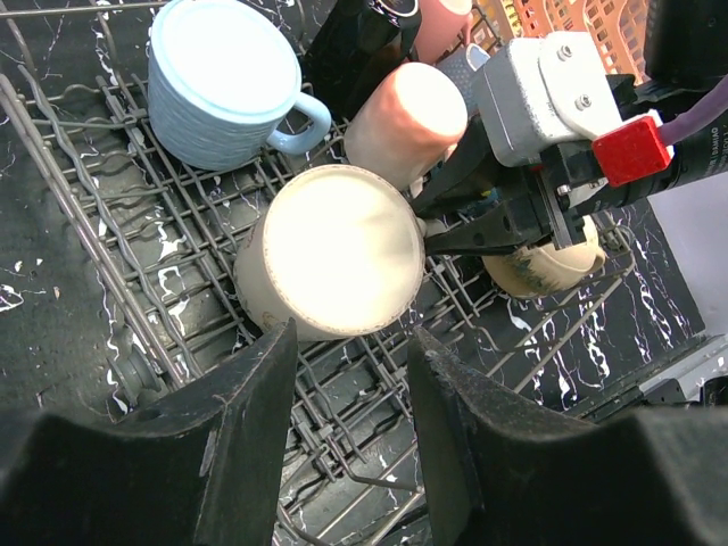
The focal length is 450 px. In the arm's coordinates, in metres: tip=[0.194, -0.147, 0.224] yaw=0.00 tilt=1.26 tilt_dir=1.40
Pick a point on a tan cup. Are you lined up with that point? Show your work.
Tan cup: at (537, 272)
Going straight down, the gripper lands at: (216, 388)
Gap right in the picture ≈ 0.272 m
Gap up in the picture ≈ 0.116 m
Picture right, in the arm's axes = (cos(yaw), sin(yaw)) = (cos(0.00), sin(0.00)) = (1.000, 0.000)
Picture up, in the arm's axes = (-sin(yaw), cos(yaw)) = (0.000, 1.000)
Move = gap right * picture right + gap up * picture up = 0.272 * (1.000, 0.000) + 0.116 * (0.000, 1.000) = (0.272, 0.116) m
Target = tip + move = (0.194, -0.147) + (0.272, 0.116) = (0.466, -0.031) m
Distance to move = sqrt(0.272^2 + 0.116^2) = 0.296 m
Lined up (within 0.02 m)? 0.296 >= 0.02, so no
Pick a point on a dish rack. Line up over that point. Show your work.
Dish rack: at (160, 224)
Going straight down, the gripper lands at: (216, 388)
Gap right in the picture ≈ -0.055 m
Gap up in the picture ≈ 0.119 m
Picture right, in the arm's axes = (cos(yaw), sin(yaw)) = (cos(0.00), sin(0.00)) = (1.000, 0.000)
Picture up, in the arm's axes = (-sin(yaw), cos(yaw)) = (0.000, 1.000)
Move = gap right * picture right + gap up * picture up = -0.055 * (1.000, 0.000) + 0.119 * (0.000, 1.000) = (-0.055, 0.119) m
Target = tip + move = (0.194, -0.147) + (-0.055, 0.119) = (0.139, -0.028) m
Distance to move = sqrt((-0.055)^2 + 0.119^2) = 0.131 m
Lined up before the move (within 0.02 m)? 0.131 >= 0.02, so no
